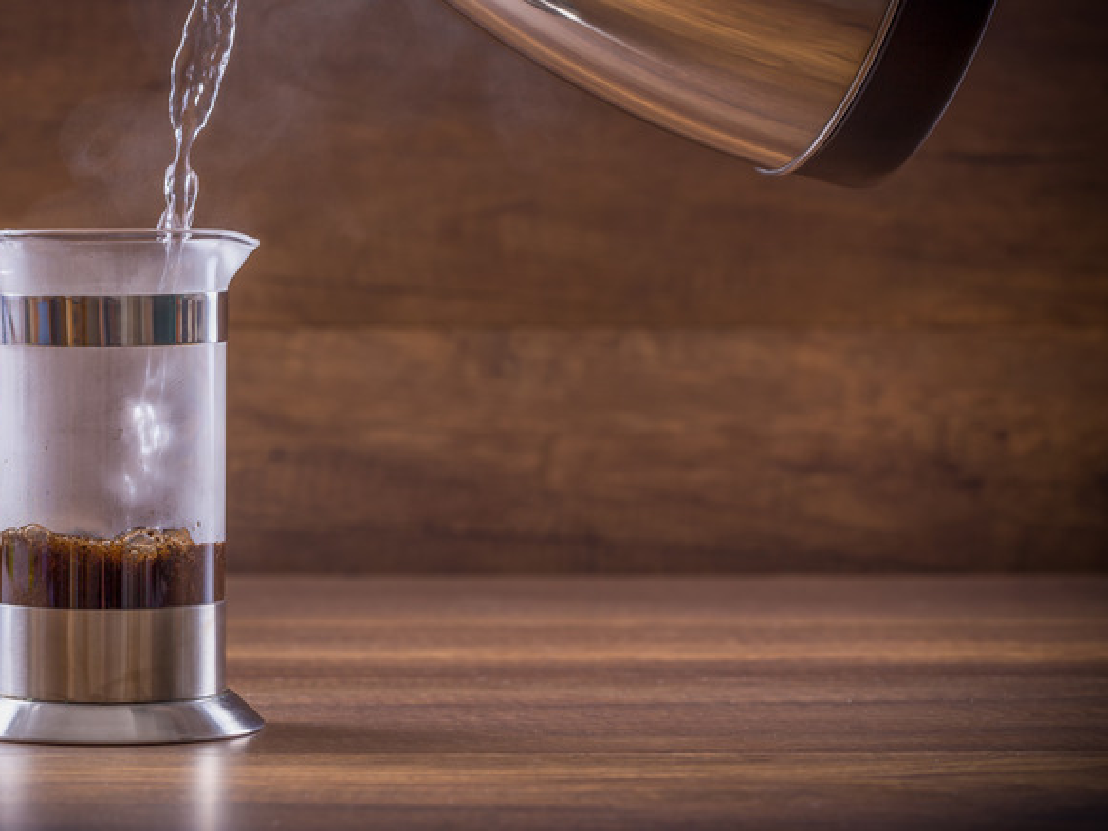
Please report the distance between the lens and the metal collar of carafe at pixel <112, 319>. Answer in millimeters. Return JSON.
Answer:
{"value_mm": 762}
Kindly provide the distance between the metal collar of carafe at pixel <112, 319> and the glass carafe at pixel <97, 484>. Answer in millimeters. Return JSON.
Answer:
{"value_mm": 54}
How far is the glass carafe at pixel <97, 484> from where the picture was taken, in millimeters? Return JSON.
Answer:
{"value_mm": 768}
